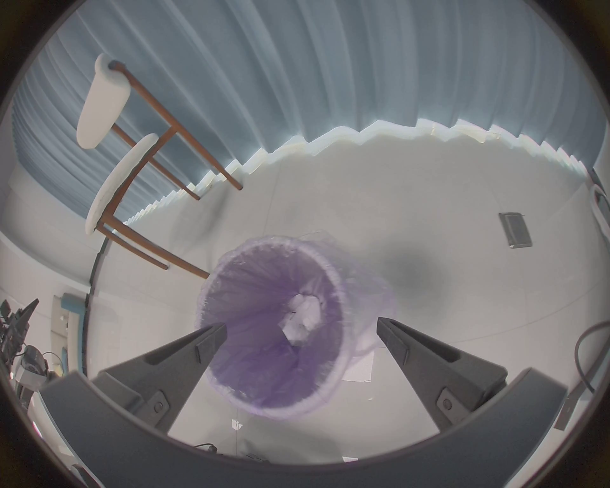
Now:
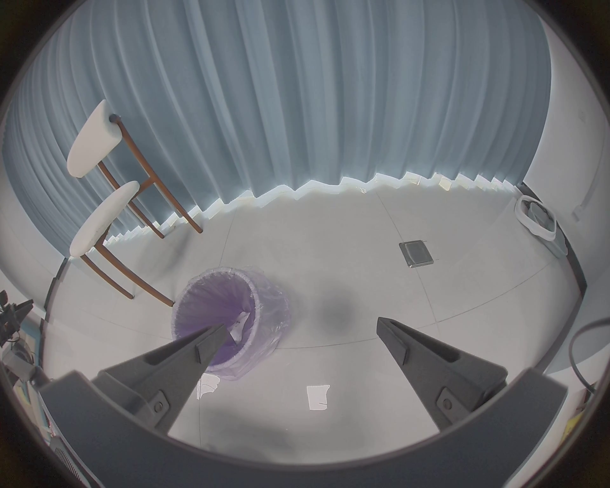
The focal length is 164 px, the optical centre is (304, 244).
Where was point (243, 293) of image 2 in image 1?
[307, 275]
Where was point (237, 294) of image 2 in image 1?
[296, 277]
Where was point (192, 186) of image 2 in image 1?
[227, 136]
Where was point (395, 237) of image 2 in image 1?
[492, 204]
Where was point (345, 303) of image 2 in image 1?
[437, 288]
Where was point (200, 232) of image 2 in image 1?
[240, 188]
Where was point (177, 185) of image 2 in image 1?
[208, 137]
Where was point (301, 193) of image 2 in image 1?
[366, 137]
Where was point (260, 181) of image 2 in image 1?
[314, 122]
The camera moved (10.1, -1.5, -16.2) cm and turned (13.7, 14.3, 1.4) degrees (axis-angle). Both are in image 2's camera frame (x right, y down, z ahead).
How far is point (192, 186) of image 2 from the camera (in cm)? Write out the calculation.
Match in image 1: (227, 136)
Lens distortion: too large to triangulate
Depth ≈ 77.9 cm
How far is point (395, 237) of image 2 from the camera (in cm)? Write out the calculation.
Match in image 1: (492, 204)
Lens distortion: too large to triangulate
Depth ≈ 64.1 cm
